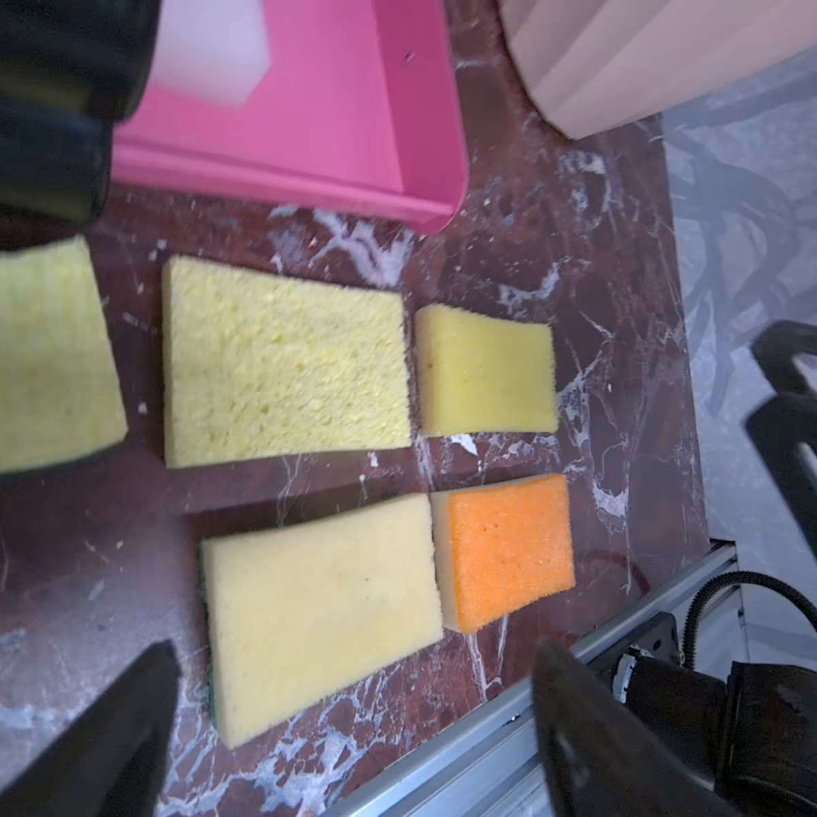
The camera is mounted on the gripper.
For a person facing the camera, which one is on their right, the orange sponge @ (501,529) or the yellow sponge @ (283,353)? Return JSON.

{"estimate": "the yellow sponge"}

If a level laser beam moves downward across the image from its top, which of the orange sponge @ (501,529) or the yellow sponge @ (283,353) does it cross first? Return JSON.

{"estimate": "the yellow sponge"}

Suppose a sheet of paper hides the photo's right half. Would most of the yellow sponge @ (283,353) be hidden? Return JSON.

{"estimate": "no"}

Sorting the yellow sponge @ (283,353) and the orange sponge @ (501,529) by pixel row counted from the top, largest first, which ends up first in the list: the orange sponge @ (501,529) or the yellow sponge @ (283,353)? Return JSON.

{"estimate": "the orange sponge"}

